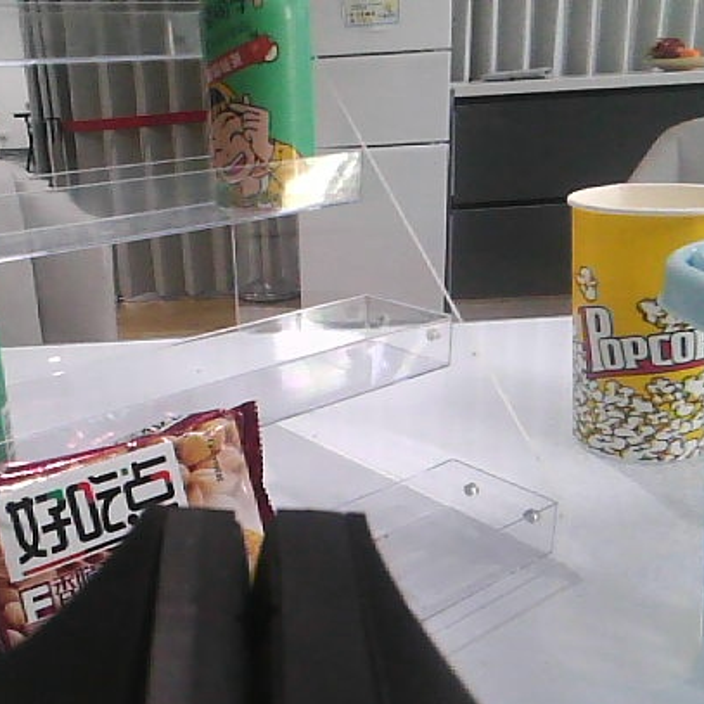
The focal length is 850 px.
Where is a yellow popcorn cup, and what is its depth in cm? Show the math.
Location: (640, 358)
Edge pixels: (667, 184), (667, 459)
Span in the image = 459 - 184 = 275 px
True span ≈ 19.5 cm
Distance = focal length * true span / span in the image = 850 * 19.5 / 275 = 60.3 cm
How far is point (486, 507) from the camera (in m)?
0.534
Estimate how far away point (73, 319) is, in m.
1.660
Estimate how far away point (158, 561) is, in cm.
10.0
